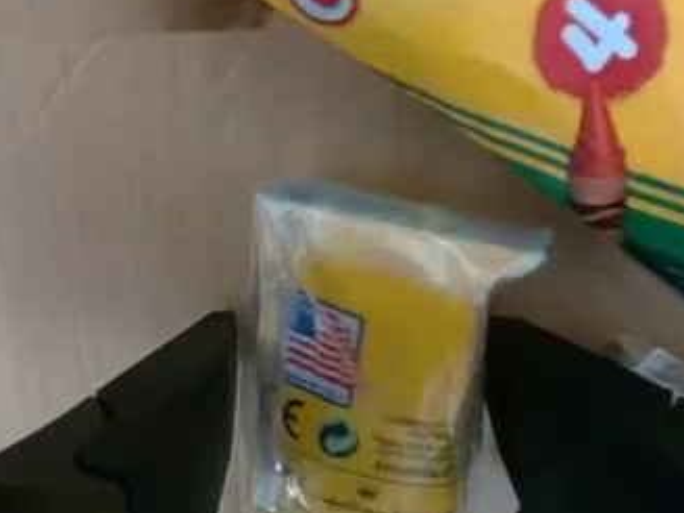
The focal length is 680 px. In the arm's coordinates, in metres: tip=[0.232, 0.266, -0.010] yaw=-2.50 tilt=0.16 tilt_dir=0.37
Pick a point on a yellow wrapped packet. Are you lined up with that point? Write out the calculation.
Yellow wrapped packet: pixel (372, 405)
Going straight down, the gripper lands at: (357, 337)
Error right in the image ~ 0.003 m
Error up in the image ~ 0.004 m
Image right, in the arm's axes = (cos(yaw), sin(yaw)) = (cos(-2.50), sin(-2.50)) = (-0.801, -0.598)
Image up, in the arm's axes = (-sin(yaw), cos(yaw)) = (0.598, -0.801)
Move = error right * image right + error up * image up = 0.003 * (-0.801, -0.598) + 0.004 * (0.598, -0.801) = (0.000, -0.005) m
Goal = tip + move = (0.232, 0.266) + (0.000, -0.005) = (0.232, 0.261) m
Distance to move = sqrt(0.000**2 + (-0.005)**2) = 0.005 m
Lined up (within 0.02 m)? 0.005 < 0.02, so yes
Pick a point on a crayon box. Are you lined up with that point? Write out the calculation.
Crayon box: pixel (499, 34)
Going straight down, the gripper lands at: (357, 337)
Error right in the image ~ 0.014 m
Error up in the image ~ 0.048 m
Image right, in the arm's axes = (cos(yaw), sin(yaw)) = (cos(-2.50), sin(-2.50)) = (-0.801, -0.598)
Image up, in the arm's axes = (-sin(yaw), cos(yaw)) = (0.598, -0.801)
Move = error right * image right + error up * image up = 0.014 * (-0.801, -0.598) + 0.048 * (0.598, -0.801) = (0.017, -0.047) m
Goal = tip + move = (0.232, 0.266) + (0.017, -0.047) = (0.249, 0.219) m
Distance to move = sqrt(0.017**2 + (-0.047)**2) = 0.050 m
Lined up (within 0.02 m)? 0.050 >= 0.02, so no
